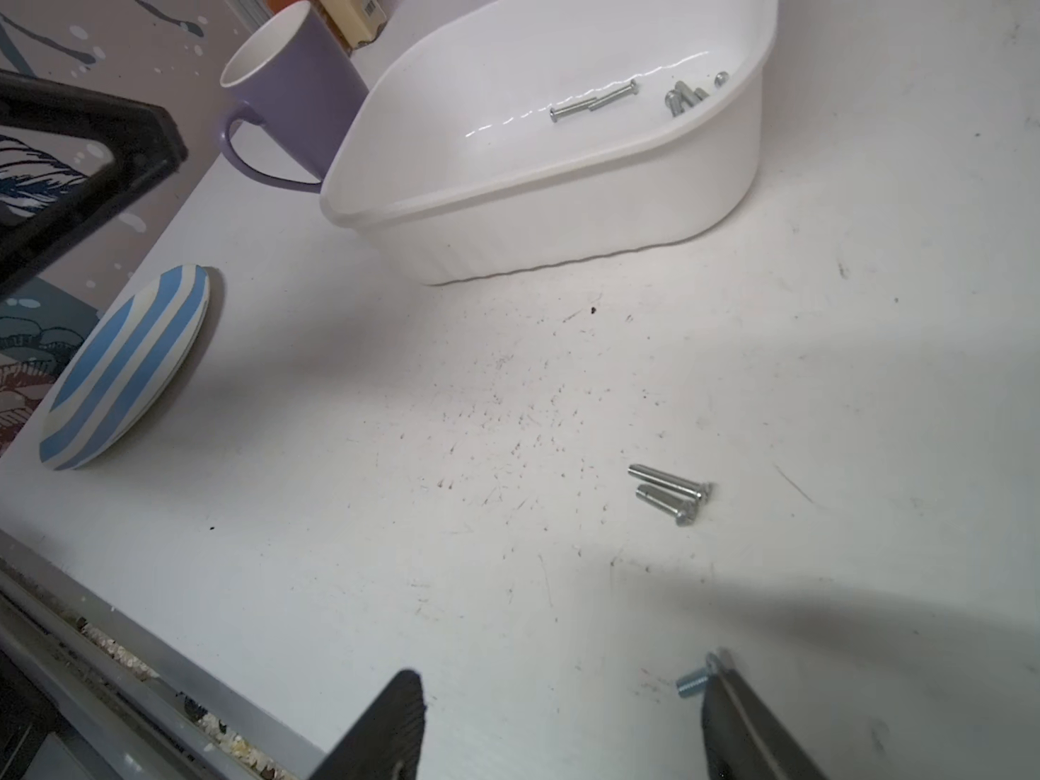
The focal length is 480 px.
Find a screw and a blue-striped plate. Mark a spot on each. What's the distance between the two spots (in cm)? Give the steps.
Screw: pixel (697, 490), depth ~ 17.9 cm
Blue-striped plate: pixel (122, 366), depth ~ 43.9 cm
Difference across the image ~ 46.2 cm
Depth difference = 43.9 - 17.9 = 26.0 cm
Total distance = sqrt(difference across the image**2 + depth difference**2) = sqrt(46.2**2 + 26.0**2) = 53.0 cm
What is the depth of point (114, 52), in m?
0.56
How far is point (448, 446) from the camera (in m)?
0.24
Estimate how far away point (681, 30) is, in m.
0.29
